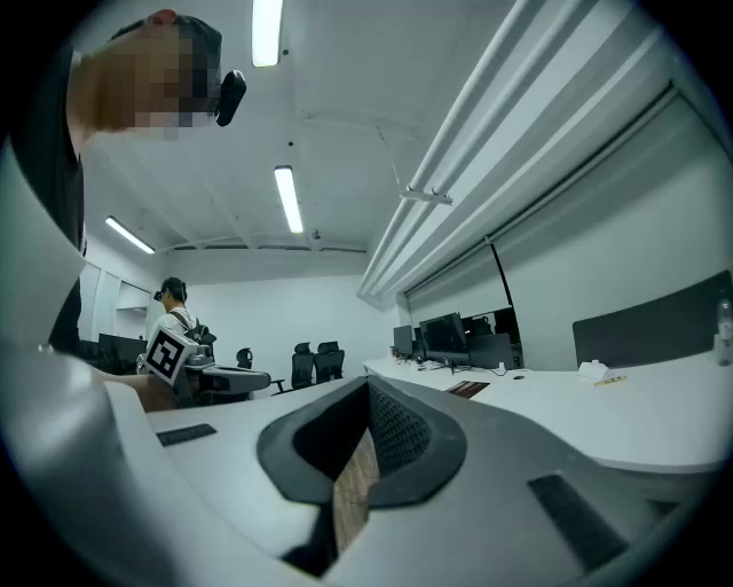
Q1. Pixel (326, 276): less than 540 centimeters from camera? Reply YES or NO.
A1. YES

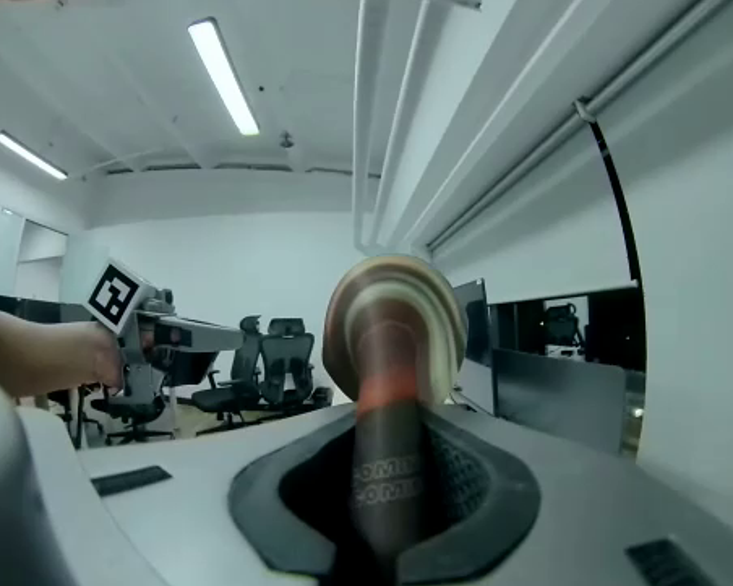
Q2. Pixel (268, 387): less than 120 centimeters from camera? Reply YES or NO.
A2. NO

